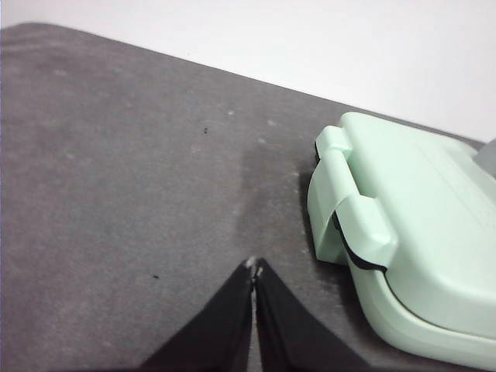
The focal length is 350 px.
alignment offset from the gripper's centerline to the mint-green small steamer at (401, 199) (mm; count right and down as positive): (+104, +26)
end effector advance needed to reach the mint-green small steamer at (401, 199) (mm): 127
